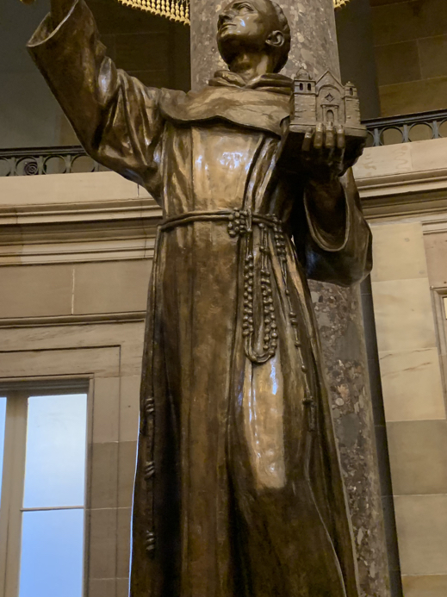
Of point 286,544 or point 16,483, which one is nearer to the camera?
point 286,544

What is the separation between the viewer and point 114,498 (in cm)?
493

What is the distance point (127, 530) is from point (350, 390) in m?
2.37

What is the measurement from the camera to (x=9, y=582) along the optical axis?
521cm

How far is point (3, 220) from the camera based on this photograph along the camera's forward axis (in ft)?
17.3

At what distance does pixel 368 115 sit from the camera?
8.00 meters

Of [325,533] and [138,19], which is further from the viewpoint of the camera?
[138,19]

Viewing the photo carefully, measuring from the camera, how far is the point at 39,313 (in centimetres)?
522

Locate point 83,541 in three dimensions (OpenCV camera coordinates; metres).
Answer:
(-0.88, 1.52, 5.20)

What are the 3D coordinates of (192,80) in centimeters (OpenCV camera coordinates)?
(-13, -89, 333)

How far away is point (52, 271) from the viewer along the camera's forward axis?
17.4 ft

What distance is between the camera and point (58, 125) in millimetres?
8290

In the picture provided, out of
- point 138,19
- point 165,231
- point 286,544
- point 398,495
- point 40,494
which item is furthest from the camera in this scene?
point 138,19

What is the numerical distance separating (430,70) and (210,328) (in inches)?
260

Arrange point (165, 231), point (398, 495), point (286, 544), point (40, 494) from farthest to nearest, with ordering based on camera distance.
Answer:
point (40, 494)
point (398, 495)
point (165, 231)
point (286, 544)

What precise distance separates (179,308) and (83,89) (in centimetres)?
54

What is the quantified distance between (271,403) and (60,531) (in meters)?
4.14

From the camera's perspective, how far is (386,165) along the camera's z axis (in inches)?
199

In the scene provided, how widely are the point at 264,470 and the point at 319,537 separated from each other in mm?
159

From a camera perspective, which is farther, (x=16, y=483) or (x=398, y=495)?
(x=16, y=483)

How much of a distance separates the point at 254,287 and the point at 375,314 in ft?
10.8

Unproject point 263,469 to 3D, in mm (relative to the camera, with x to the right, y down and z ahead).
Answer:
(75, 316, 1517)

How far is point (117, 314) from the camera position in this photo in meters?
5.16
